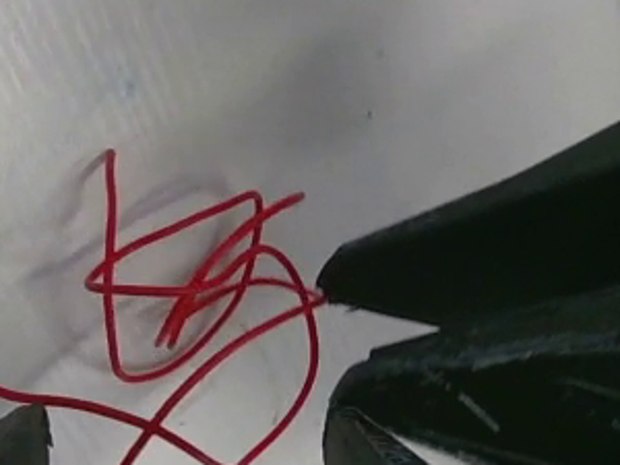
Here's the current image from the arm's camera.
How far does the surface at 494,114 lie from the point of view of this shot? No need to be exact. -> 27 cm
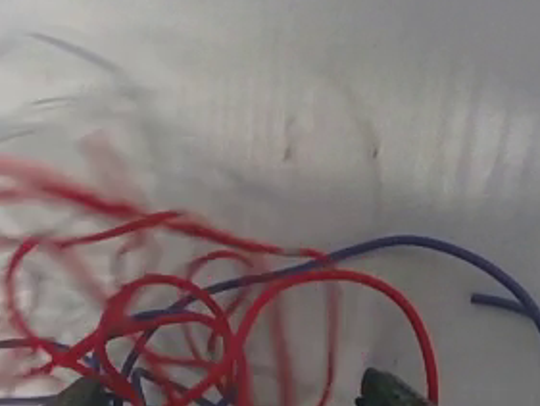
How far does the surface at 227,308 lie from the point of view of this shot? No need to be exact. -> 16 cm
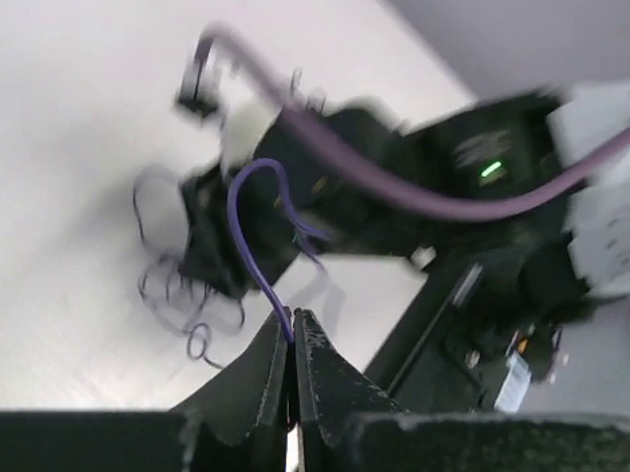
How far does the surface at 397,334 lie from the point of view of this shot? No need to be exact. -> 54 cm
